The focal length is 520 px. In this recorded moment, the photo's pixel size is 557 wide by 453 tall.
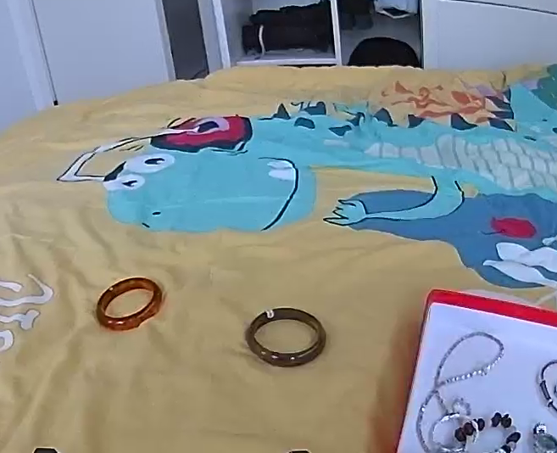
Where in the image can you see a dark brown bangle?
[286, 336]

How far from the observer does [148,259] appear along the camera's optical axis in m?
0.617

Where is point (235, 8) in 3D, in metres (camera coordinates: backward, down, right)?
(-1.782, -0.792, -0.122)

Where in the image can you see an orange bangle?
(130,304)

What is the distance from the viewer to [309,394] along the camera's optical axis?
42.5cm

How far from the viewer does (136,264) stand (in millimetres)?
610

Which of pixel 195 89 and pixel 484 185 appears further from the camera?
pixel 195 89

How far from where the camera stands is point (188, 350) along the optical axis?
480mm

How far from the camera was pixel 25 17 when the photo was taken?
224.2 centimetres

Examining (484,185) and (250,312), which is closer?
(250,312)

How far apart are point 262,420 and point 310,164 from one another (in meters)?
0.504

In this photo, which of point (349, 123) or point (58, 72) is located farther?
point (58, 72)

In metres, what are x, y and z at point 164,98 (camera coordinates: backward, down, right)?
(-1.280, -0.329, -0.276)

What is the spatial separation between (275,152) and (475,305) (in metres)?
0.497

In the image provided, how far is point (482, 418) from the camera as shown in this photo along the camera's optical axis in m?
0.390

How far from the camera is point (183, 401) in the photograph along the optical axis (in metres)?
0.422

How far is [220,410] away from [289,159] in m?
0.519

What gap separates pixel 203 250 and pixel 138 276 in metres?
0.085

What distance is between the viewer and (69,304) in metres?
0.553
